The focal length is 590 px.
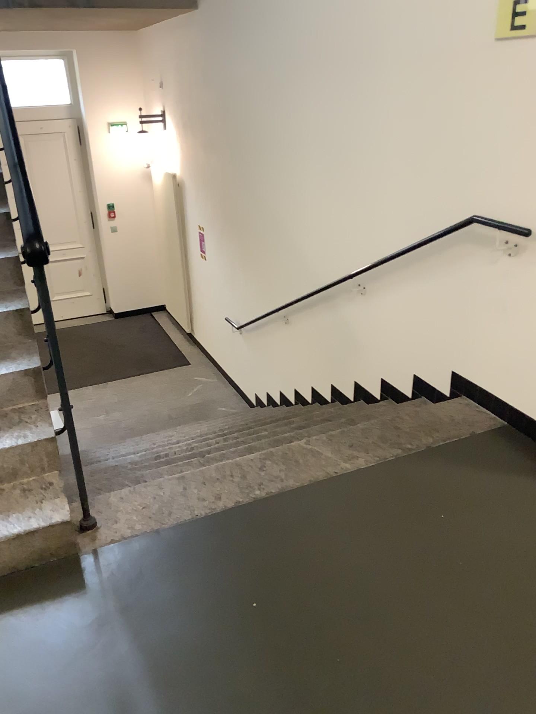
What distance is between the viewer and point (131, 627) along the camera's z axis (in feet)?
5.72

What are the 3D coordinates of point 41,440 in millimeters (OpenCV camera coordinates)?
(-837, 341, 2203)

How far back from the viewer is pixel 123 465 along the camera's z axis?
2924 mm

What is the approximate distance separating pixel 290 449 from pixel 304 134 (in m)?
2.27

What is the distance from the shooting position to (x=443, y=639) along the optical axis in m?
1.68

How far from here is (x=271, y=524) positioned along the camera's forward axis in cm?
215

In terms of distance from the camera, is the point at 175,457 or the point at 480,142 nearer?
the point at 480,142

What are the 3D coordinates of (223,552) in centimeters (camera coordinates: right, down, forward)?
(-15, 69, 202)

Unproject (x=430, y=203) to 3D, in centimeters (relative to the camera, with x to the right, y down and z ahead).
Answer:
(80, -72, 291)

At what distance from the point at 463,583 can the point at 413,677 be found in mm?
395

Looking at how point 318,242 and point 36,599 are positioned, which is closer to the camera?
point 36,599

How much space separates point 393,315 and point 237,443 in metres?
1.16

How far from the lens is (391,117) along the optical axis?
120 inches

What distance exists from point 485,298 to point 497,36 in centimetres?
107

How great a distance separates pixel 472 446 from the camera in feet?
8.41

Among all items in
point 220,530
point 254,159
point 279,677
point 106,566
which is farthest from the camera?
point 254,159

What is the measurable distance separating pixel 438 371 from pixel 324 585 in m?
1.57

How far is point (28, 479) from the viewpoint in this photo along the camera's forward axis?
7.03ft

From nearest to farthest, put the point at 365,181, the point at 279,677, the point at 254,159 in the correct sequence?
the point at 279,677 < the point at 365,181 < the point at 254,159

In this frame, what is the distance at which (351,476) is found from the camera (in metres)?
2.40

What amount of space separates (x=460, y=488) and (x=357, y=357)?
1.64 m

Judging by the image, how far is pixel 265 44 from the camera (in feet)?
13.9

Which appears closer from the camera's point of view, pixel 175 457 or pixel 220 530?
pixel 220 530
